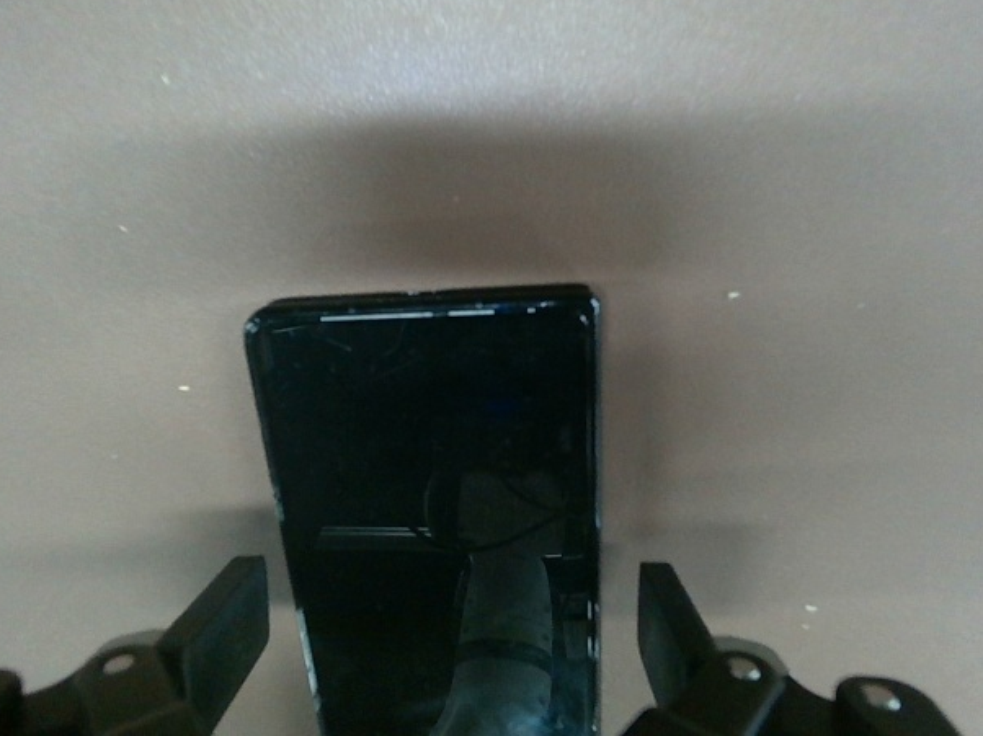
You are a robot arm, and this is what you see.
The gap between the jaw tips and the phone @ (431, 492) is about 4.3 centimetres.
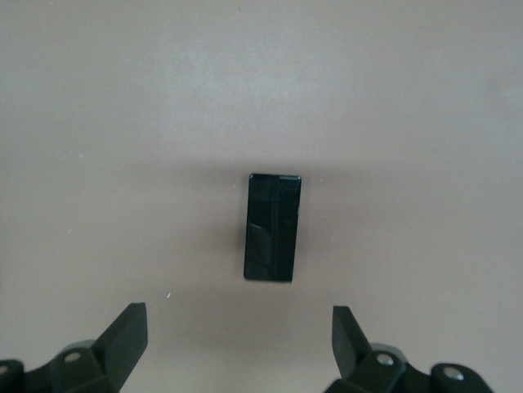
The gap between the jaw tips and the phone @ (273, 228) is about 28.8 centimetres.
